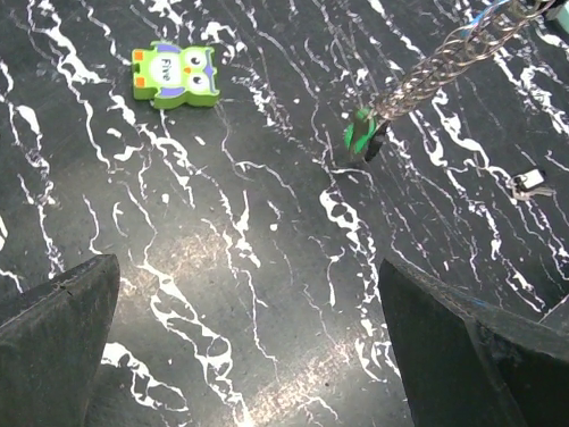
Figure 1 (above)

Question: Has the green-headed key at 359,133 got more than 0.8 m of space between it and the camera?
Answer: no

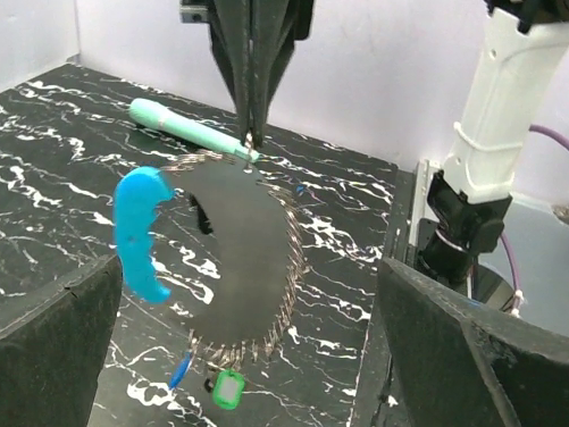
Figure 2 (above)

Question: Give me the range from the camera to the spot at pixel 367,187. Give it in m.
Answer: That's 0.748 m.

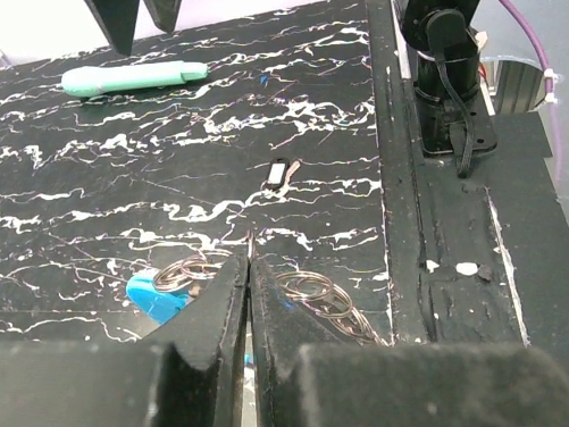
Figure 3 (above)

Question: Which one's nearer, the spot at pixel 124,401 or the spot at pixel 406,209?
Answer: Going with the spot at pixel 124,401.

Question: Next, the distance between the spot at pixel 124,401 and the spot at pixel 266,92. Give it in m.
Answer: Around 0.585 m.

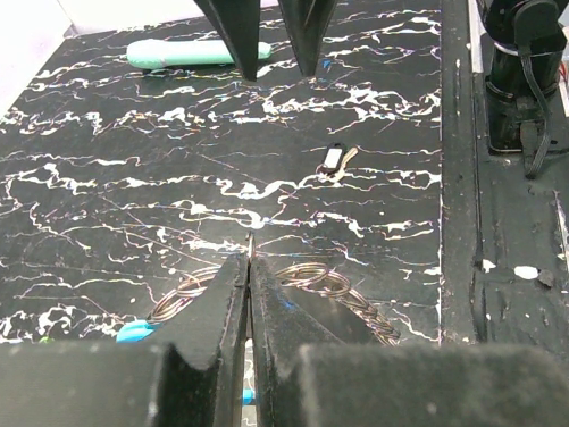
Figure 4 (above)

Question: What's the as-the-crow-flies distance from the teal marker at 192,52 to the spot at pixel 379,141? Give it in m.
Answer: Best guess: 0.333 m.

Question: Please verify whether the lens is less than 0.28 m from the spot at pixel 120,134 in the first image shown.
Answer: no

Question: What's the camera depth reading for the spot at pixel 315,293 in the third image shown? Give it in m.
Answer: Approximately 0.402 m.

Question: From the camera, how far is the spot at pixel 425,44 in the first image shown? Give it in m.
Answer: The camera is 0.492 m from the spot at pixel 425,44 in the first image shown.

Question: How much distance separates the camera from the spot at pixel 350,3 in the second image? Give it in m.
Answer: It's about 0.726 m away.

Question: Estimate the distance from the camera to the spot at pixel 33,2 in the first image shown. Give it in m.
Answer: Approximately 0.362 m.

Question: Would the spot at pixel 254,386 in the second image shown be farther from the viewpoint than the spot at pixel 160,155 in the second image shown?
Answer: no

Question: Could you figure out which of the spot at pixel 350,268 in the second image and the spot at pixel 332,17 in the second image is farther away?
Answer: Farther: the spot at pixel 332,17 in the second image

